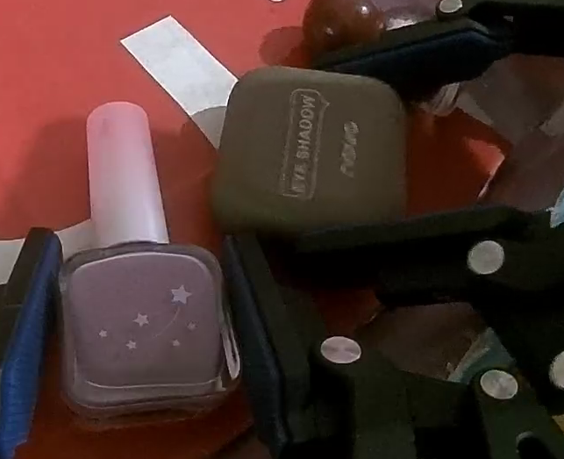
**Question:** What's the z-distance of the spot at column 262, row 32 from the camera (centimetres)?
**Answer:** 17.3 centimetres

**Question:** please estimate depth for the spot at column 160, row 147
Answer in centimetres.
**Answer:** 14.5 centimetres

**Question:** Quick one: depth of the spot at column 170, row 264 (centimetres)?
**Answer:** 10.9 centimetres

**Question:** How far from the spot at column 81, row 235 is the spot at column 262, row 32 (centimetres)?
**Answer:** 9.2 centimetres

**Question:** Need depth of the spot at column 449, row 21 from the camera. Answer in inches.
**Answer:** 5.2 inches

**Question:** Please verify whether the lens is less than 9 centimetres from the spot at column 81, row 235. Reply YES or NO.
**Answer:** NO

